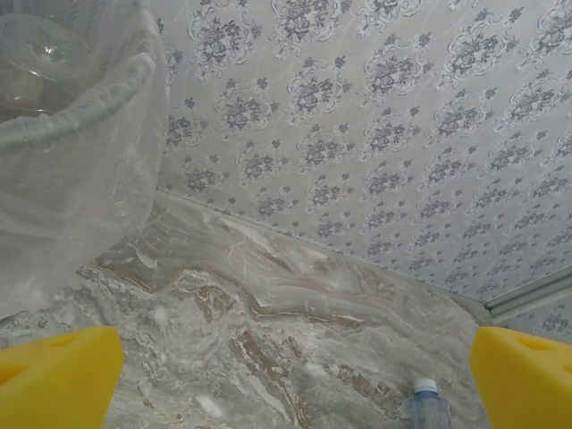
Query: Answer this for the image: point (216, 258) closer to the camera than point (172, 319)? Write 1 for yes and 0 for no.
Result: 0
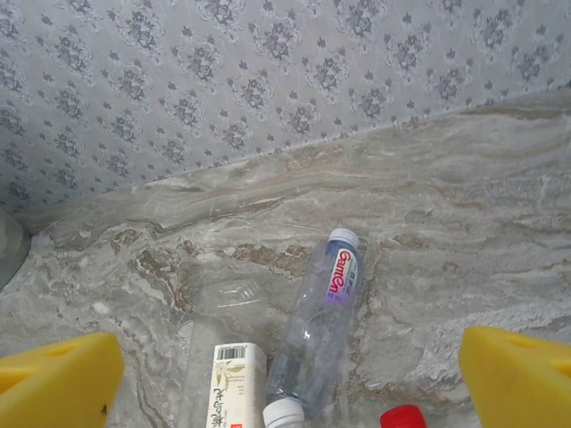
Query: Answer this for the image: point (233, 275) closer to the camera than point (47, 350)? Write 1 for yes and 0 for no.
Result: 0
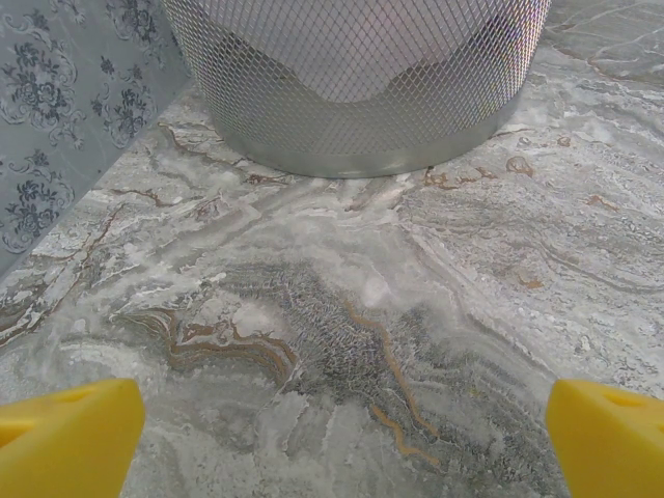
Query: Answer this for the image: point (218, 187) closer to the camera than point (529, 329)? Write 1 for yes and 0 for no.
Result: 0
